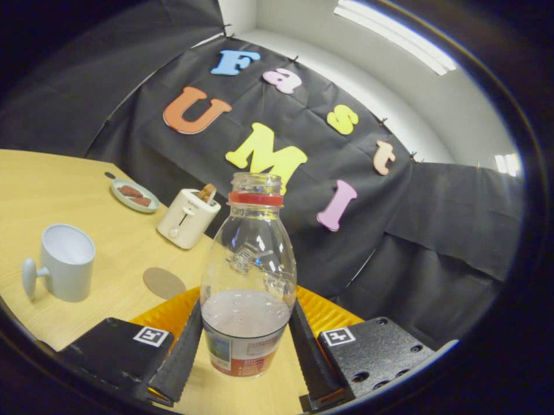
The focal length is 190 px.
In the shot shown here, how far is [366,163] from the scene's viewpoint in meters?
1.066

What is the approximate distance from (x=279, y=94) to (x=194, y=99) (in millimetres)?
483

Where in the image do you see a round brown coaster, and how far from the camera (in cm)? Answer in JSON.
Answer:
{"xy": [164, 282], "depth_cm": 30.4}

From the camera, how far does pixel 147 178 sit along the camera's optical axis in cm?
74.8

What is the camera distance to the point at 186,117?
79.6 centimetres

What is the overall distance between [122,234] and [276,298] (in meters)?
0.450

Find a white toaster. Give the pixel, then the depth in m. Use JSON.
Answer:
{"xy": [188, 218], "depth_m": 0.481}

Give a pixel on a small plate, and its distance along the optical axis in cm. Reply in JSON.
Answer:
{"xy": [135, 196], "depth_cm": 55.5}

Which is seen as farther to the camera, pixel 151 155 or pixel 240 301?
pixel 151 155

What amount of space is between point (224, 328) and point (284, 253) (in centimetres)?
6.5

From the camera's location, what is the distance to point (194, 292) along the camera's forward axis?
0.118 meters

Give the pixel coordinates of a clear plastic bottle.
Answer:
(248, 276)

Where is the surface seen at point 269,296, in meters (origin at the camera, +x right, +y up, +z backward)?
(-0.003, -0.056, -0.094)

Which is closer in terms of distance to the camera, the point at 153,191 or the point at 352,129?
the point at 153,191

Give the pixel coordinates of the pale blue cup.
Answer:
(65,262)

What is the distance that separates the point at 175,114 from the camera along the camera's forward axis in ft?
2.548

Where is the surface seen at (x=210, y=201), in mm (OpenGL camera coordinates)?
(-210, 23, -573)

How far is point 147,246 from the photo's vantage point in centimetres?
38.3

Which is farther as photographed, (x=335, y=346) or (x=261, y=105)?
(x=261, y=105)

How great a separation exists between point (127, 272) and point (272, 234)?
13.00 inches

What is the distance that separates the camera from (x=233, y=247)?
98 millimetres

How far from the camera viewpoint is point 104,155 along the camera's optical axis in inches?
26.57

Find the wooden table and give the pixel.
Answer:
(27,190)
